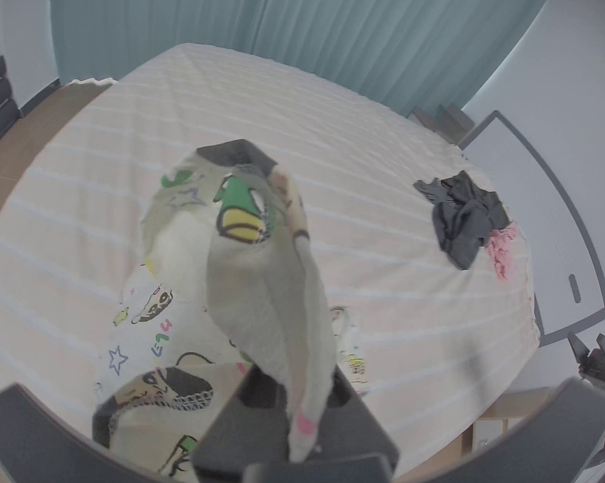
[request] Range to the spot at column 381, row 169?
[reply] 57.3 centimetres.
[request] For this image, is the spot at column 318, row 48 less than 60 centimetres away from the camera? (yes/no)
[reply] No.
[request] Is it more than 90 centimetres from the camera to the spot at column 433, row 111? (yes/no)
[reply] Yes.
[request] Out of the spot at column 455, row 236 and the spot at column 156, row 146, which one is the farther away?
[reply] The spot at column 455, row 236.
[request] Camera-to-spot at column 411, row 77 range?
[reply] 106.7 centimetres.
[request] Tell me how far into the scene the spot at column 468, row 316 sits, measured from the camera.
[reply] 42.7 centimetres.
